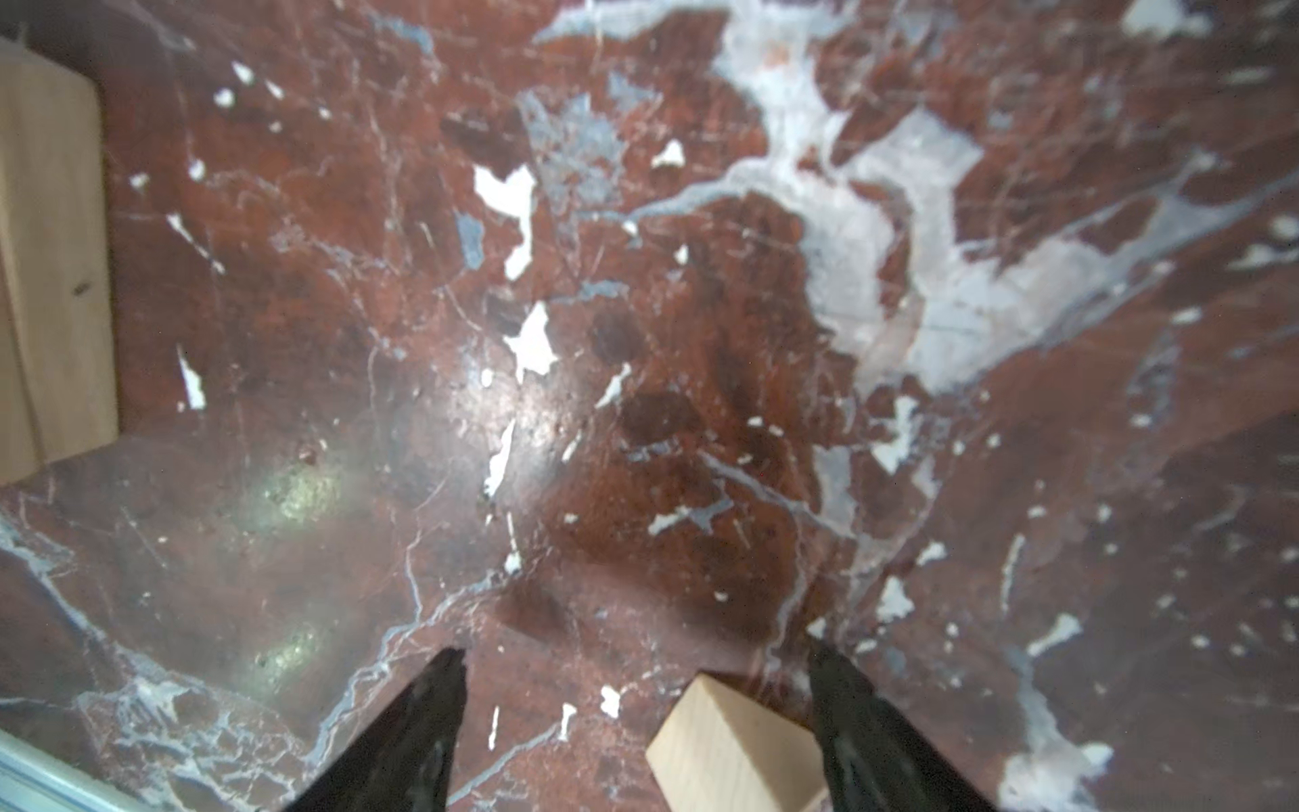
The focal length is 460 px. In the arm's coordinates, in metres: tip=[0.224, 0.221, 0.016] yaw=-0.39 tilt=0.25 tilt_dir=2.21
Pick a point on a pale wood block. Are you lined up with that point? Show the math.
Pale wood block: pixel (733, 759)
Spot straight below the gripper: (636, 635)
Gap right in the image ≈ 0.023 m
Gap up in the image ≈ -0.014 m
Image right, in the arm's axes = (cos(yaw), sin(yaw)) = (cos(-0.39), sin(-0.39)) = (0.925, -0.380)
Image up, in the arm's axes = (-sin(yaw), cos(yaw)) = (0.380, 0.925)
Move = gap right × image right + gap up × image up = 0.023 × (0.925, -0.380) + (-0.014) × (0.380, 0.925) = (0.016, -0.022) m
Target = tip + move = (0.224, 0.221) + (0.016, -0.022) = (0.240, 0.199) m
Length of the move = √(0.016² + (-0.022)²) = 0.027 m
Lined up (within 0.02 m)? 0.027 ≥ 0.02, so no
